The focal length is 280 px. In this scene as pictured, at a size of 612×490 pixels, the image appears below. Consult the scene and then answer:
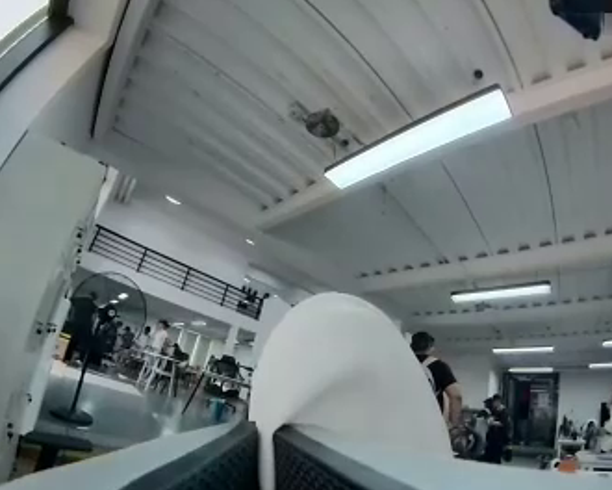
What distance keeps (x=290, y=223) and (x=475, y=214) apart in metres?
1.95

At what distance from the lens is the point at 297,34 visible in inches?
57.34

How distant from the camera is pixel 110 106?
1745mm

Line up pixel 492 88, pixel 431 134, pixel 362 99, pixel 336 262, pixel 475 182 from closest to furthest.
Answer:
pixel 492 88 → pixel 431 134 → pixel 362 99 → pixel 475 182 → pixel 336 262

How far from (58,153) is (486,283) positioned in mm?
4358

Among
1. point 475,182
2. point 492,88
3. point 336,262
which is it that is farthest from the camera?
point 336,262

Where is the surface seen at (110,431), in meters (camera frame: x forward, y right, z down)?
(1.818, -1.771, 1.699)

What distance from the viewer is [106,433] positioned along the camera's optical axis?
1.74 meters

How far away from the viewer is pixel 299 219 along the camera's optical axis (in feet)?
10.41

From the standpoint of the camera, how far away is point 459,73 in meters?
1.48

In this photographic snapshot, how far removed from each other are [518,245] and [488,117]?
2.07 meters

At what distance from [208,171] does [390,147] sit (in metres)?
1.80

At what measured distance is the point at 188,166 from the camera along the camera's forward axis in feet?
8.65

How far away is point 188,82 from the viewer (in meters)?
1.79

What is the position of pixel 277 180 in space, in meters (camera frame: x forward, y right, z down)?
(2.665, -0.268, -0.620)

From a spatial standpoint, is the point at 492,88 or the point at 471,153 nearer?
the point at 492,88

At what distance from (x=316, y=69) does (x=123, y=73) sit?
1294mm

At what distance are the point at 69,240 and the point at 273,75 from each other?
1.55m

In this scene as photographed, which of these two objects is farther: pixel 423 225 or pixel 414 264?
pixel 414 264

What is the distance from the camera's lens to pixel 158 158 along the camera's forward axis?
245.0cm

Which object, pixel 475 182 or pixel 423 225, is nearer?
pixel 475 182

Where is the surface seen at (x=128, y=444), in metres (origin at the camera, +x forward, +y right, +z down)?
(1.743, -1.515, 1.731)

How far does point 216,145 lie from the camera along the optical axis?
2353 mm
